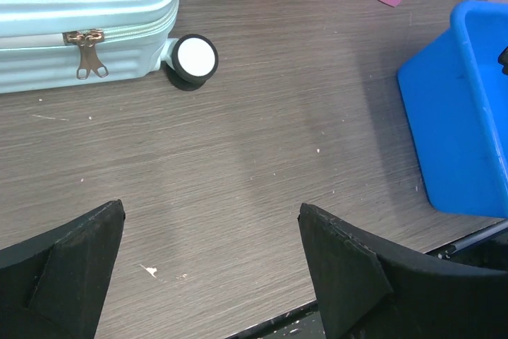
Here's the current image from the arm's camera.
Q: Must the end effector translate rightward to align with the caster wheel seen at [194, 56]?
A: no
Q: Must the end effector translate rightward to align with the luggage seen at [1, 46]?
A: no
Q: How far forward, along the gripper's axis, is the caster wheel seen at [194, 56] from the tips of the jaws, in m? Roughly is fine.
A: 0.24 metres.
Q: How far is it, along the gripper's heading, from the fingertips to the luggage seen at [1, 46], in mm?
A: Estimated 128 millimetres.
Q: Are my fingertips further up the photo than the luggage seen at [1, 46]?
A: No.
